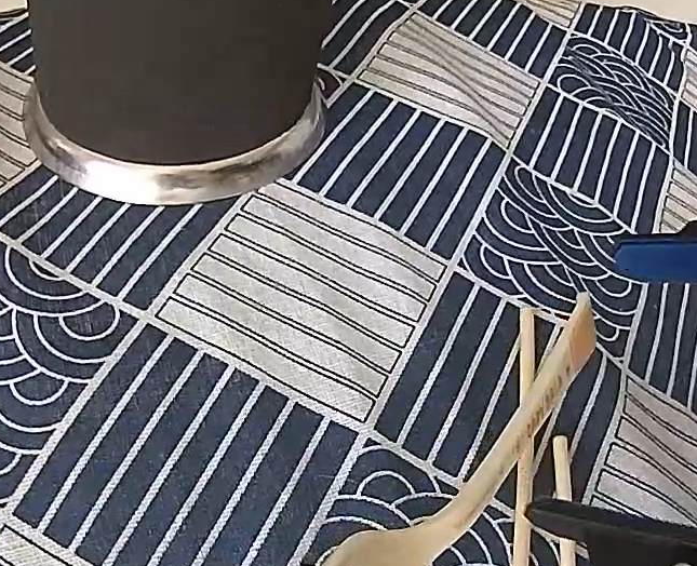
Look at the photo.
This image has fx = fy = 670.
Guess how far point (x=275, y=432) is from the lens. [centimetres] ~18.7 centimetres.
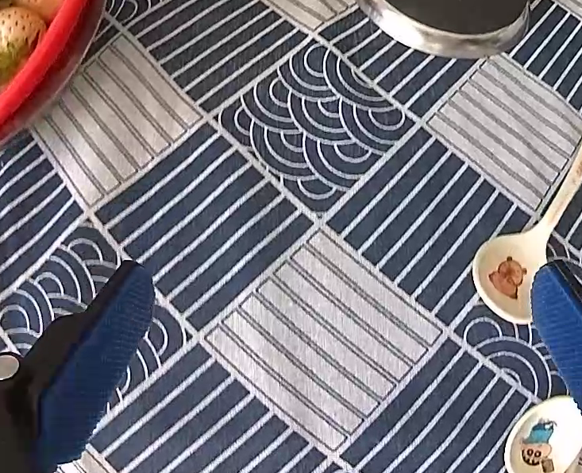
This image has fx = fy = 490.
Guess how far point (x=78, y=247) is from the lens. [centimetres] ~21.1 centimetres.
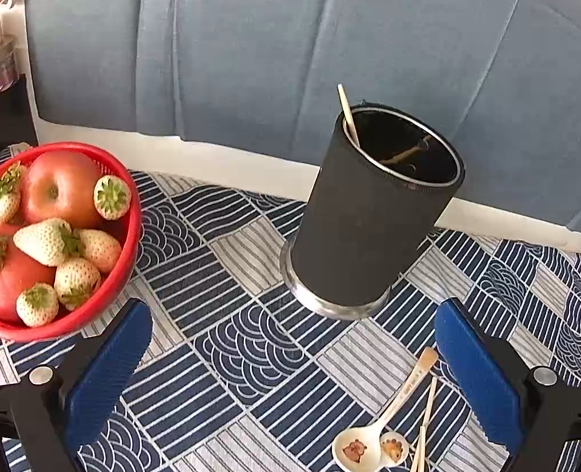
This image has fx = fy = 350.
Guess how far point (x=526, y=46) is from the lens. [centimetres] ~29.6 centimetres.
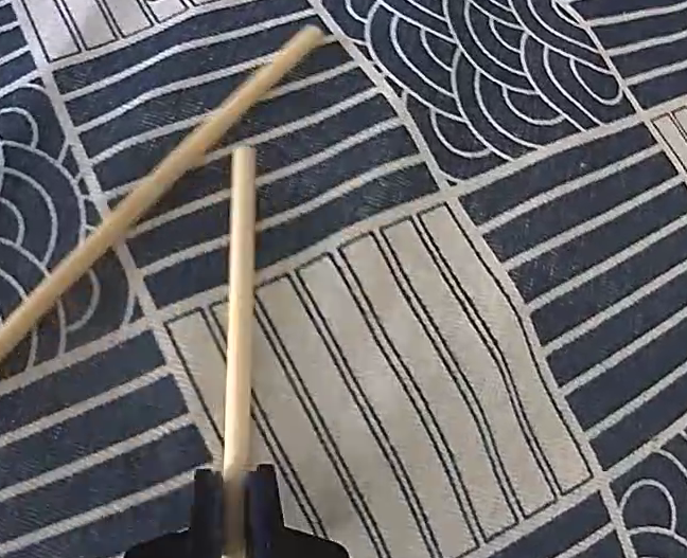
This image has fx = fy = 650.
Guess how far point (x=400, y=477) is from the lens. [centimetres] ~13.0 centimetres.
